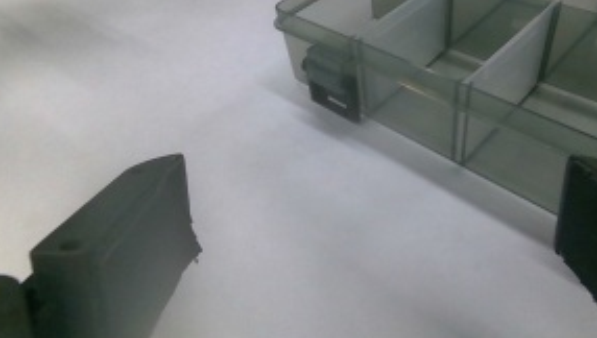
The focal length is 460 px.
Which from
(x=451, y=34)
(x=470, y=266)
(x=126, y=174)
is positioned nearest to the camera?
(x=126, y=174)

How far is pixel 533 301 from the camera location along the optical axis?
135 mm

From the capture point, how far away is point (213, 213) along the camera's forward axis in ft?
0.60

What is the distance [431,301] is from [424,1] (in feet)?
0.40

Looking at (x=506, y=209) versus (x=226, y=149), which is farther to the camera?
(x=226, y=149)

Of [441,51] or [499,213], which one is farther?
[441,51]

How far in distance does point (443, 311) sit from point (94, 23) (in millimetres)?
290

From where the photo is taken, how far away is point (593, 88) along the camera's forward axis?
0.574ft

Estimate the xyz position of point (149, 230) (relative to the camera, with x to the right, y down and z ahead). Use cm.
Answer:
(-2.5, 1.1, 8.1)

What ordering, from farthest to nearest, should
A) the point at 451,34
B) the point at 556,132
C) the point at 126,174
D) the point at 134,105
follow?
1. the point at 134,105
2. the point at 451,34
3. the point at 556,132
4. the point at 126,174

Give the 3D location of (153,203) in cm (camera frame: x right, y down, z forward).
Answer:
(-2.5, 0.6, 8.2)

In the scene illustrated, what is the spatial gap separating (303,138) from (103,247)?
14.0 centimetres

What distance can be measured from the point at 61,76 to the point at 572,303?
0.28 metres

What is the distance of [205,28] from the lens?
11.13 inches

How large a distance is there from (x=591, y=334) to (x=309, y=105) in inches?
5.59

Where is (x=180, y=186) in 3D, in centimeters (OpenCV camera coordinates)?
(-2.4, 0.4, 9.6)

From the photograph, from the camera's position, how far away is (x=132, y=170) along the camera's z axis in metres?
0.09

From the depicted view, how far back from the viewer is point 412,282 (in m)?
0.15

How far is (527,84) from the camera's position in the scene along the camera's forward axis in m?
0.18

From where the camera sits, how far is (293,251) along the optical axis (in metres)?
0.16

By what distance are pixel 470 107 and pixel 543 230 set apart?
0.161 feet

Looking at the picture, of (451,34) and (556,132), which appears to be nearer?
(556,132)

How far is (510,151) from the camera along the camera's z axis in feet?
0.47
